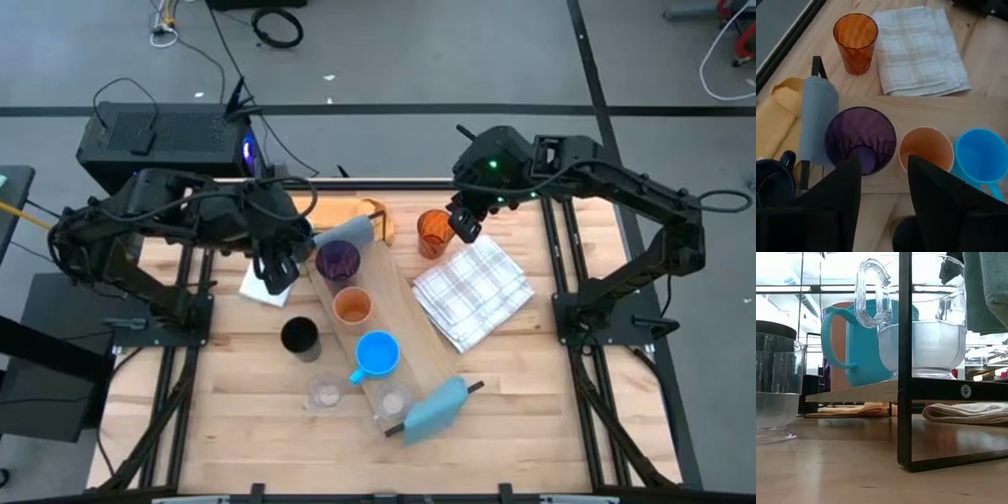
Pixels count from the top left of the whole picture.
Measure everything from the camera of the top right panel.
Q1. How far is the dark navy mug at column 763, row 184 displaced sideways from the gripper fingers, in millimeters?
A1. Probably 221mm to the left.

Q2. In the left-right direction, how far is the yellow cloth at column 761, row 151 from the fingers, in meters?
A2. Just about 0.234m to the left.

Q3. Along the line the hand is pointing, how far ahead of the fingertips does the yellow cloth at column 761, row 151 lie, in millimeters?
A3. 332mm or so.

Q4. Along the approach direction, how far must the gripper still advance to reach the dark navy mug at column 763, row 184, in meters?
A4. 0.288m.

